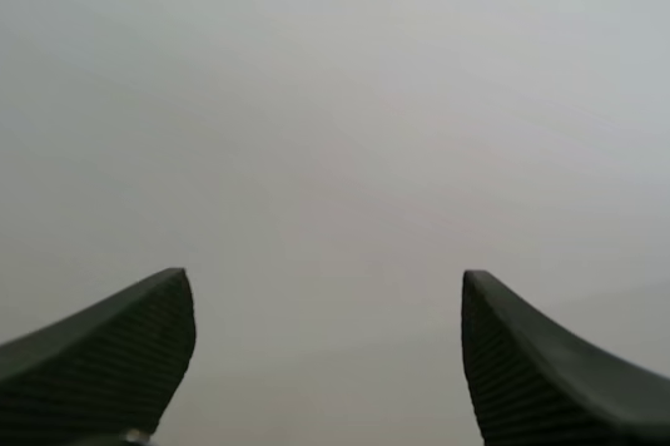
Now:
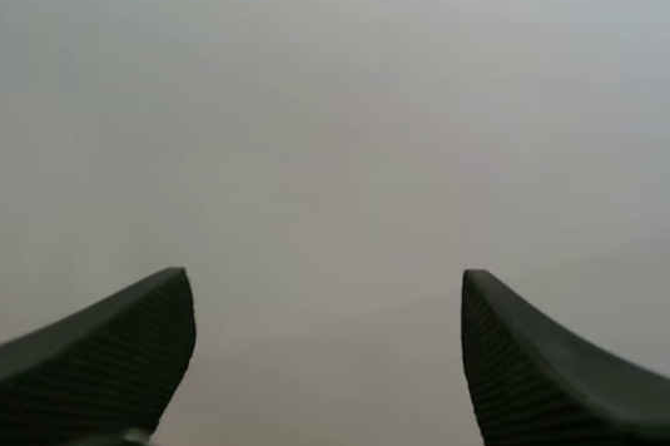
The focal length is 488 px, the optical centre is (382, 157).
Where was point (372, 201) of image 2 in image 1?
[277, 252]
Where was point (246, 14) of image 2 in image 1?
[183, 64]
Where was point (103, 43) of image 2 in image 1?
[29, 65]
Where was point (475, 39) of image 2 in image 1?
[389, 120]
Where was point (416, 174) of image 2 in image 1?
[322, 232]
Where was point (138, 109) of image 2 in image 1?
[53, 135]
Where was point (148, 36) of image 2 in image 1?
[79, 68]
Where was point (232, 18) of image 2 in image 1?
[168, 65]
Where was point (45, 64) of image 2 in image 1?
out of view
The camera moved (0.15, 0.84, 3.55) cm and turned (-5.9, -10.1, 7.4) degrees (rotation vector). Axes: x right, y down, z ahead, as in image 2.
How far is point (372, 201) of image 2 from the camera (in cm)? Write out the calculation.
Match in image 1: (277, 252)
Lens distortion: small
Corrected for the turn = (277, 252) rotated by (5.9, 10.1, -7.4) degrees = (375, 206)
Disparity in y = 206 - 201 = 5 px, too small to triangulate
Depth by eye ≈ 39.1 cm
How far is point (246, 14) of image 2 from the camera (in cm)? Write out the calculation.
Match in image 1: (183, 64)
Lens distortion: small
Corrected for the turn = (183, 64) rotated by (5.9, 10.1, -7.4) degrees = (261, 38)
Disparity in y = 38 - 14 = 24 px
Pixels from centre = 38 - 157 = -119 px
Depth = (focal length × move down - pixels from centre × move ahead) / disparity = (488 × 0.84 - (-119) × 3.55) / 24 = (409.92 - (-422.45)) / 24 = 832.37 / 24 = 34.7 cm
